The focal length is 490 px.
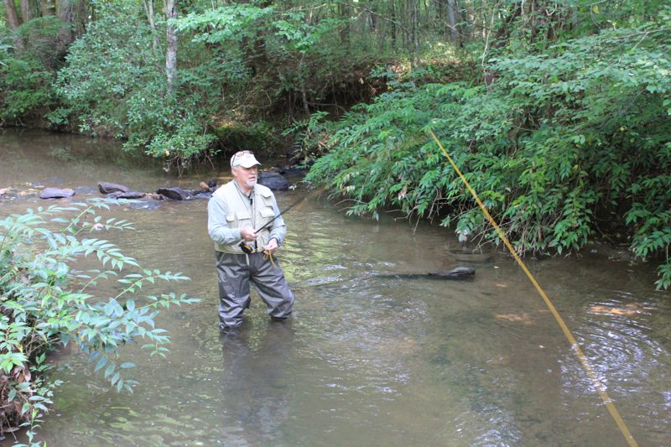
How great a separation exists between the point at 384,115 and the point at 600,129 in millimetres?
3857

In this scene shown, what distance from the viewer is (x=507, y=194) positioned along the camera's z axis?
7105 millimetres

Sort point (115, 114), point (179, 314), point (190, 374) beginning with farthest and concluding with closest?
point (115, 114)
point (179, 314)
point (190, 374)

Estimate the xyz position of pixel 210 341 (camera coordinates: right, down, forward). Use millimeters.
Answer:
(-1157, 1091, 4512)

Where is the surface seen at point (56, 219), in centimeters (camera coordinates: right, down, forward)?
(-196, -3, 345)

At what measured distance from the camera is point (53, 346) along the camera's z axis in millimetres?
4102

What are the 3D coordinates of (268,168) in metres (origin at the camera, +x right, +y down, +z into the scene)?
(-1.96, -1.62, 14.34)

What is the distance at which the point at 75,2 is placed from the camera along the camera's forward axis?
2109 centimetres

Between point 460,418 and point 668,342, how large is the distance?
235cm

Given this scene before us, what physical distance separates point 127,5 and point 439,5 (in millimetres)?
10828

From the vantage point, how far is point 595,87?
5906 mm

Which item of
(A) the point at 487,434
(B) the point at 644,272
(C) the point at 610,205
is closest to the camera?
(A) the point at 487,434

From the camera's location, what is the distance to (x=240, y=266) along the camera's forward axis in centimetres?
453

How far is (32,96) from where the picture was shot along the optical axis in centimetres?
2048

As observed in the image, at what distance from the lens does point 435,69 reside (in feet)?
40.5

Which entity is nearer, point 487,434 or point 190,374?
point 487,434

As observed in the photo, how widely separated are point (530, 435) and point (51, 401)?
323 cm

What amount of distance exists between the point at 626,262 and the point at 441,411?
13.8 ft

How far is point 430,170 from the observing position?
798cm

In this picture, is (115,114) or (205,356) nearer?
(205,356)

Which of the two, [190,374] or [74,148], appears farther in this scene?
[74,148]

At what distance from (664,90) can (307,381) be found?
413 centimetres

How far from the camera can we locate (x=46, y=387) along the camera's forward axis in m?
3.57
